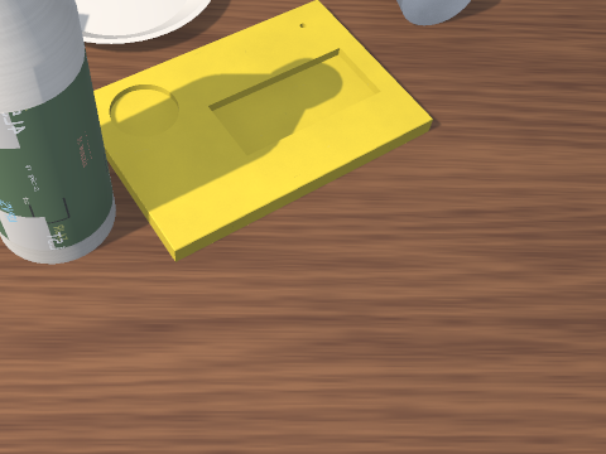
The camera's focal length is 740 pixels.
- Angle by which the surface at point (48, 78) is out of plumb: 0 degrees
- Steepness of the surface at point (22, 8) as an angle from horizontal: 65 degrees
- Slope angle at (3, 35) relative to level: 64 degrees
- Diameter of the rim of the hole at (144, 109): 4cm
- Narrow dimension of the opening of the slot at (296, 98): 4cm
